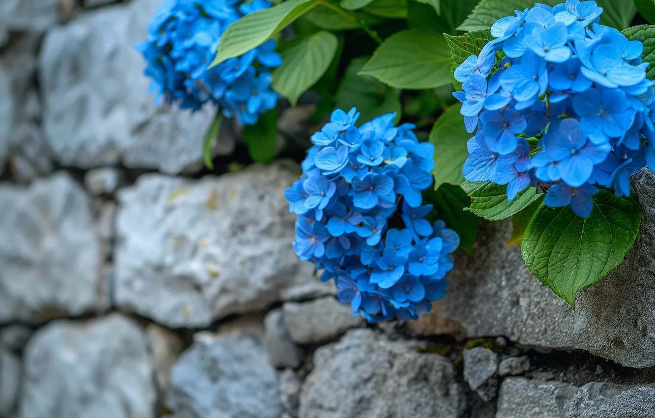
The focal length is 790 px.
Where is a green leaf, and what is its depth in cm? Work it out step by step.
Pixel: (580, 242)
Opposite edges: (530, 270), (640, 209)
Size in the image = √((640 − 530)² + (270 − 209)²) = 126 px
Physical size ≈ 8.1 cm
Depth = focal length × physical size / size in the image = 790 × 8.1 / 126 = 50.8 cm
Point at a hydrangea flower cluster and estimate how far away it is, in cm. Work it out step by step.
Pixel: (372, 216)
Opposite edges: (337, 110), (404, 318)
Size in the image = √((404 − 337)² + (318 − 110)²) = 219 px
Physical size ≈ 16.4 cm
Depth = focal length × physical size / size in the image = 790 × 16.4 / 219 = 59.2 cm
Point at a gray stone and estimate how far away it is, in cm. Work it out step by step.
Pixel: (208, 248)
Opposite edges: (114, 253), (293, 240)
Size in the image = √((293 − 114)² + (253 − 240)²) = 179 px
Physical size ≈ 19.5 cm
Depth = focal length × physical size / size in the image = 790 × 19.5 / 179 = 86.1 cm
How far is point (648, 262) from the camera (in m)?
0.527
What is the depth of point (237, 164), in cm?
86.9
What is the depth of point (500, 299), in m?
0.633
